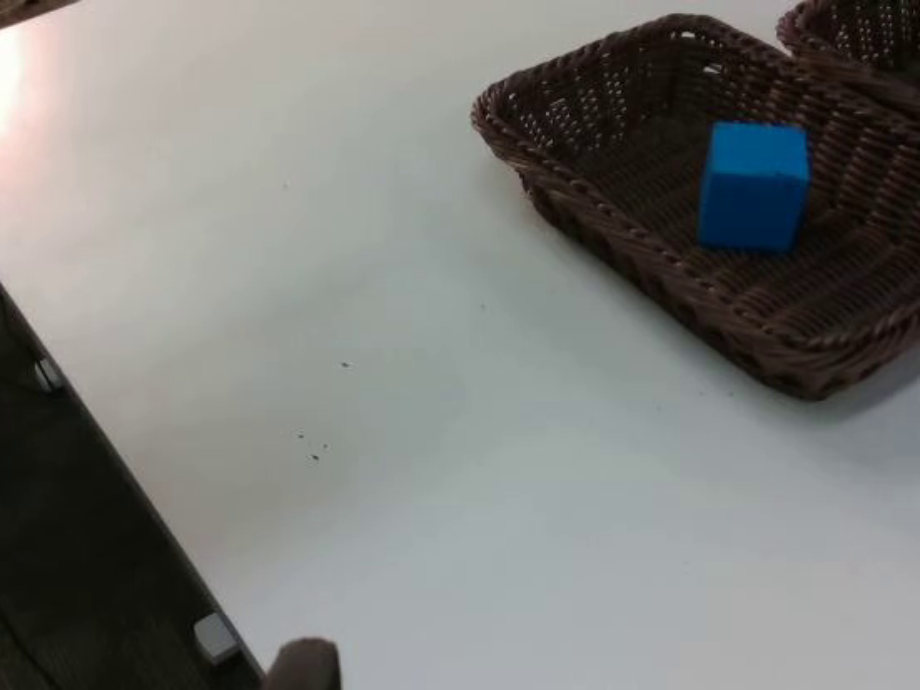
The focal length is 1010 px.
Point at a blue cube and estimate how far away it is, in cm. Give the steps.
Position in the image: (753, 186)
Endpoints: (750, 251), (759, 125)
Span in pixels = √((759 - 750)² + (251 - 125)²) = 126 px
Physical span ≈ 7.0 cm
Depth = focal length × physical span / span in pixels = 1010 × 7.0 / 126 = 56.1 cm
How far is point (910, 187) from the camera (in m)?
0.570
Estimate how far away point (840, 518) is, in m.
0.474
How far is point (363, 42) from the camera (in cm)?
81.3
